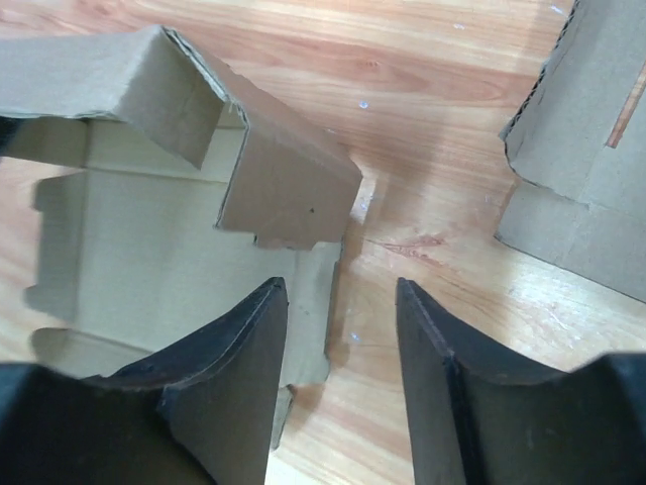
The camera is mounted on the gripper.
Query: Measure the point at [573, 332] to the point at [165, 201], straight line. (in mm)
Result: 179 millimetres
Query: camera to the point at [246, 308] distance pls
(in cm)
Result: 11.4 centimetres
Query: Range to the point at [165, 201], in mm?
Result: 206 millimetres
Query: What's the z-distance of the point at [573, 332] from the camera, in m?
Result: 0.146 metres
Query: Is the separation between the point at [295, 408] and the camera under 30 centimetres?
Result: yes
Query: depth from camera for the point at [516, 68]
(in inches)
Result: 5.9 inches
